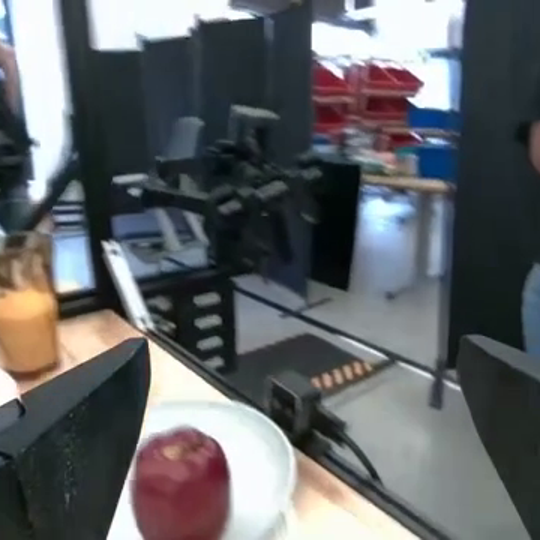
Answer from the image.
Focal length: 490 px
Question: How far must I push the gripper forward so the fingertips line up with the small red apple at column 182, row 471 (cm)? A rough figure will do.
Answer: 14 cm forward.

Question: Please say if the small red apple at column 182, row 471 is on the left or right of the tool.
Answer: From what I can see, left.

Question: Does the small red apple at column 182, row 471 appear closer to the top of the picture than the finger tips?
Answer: No.

